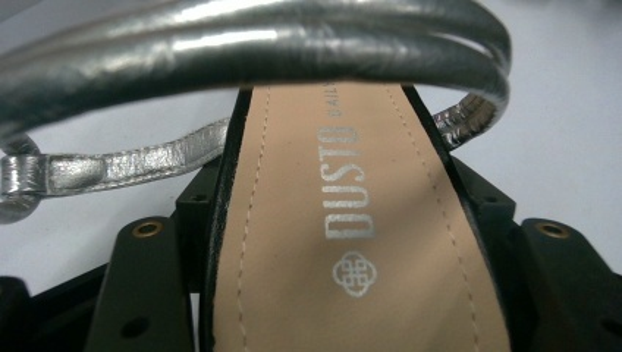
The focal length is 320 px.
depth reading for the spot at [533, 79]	156mm
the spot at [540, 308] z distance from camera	54mm
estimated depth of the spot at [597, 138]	143mm
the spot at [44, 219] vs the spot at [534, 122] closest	The spot at [44, 219]
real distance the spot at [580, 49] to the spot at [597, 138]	60mm
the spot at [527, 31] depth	173mm
